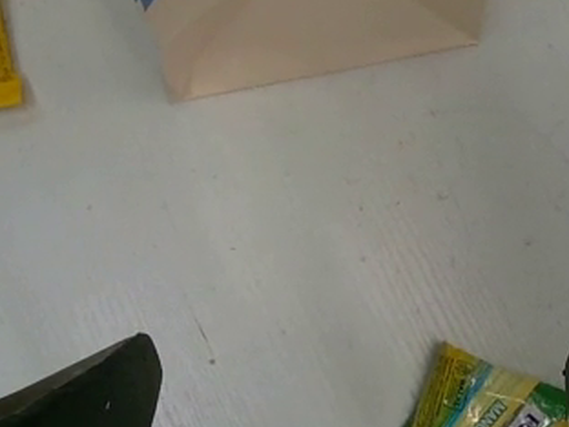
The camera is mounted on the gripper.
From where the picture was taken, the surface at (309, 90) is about 0.348 m away.
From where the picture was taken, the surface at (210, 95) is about 0.349 m away.
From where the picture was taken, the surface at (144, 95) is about 0.352 m away.
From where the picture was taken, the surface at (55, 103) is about 0.354 m away.
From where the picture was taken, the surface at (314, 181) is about 0.342 m away.
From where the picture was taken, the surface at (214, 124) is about 0.348 m away.
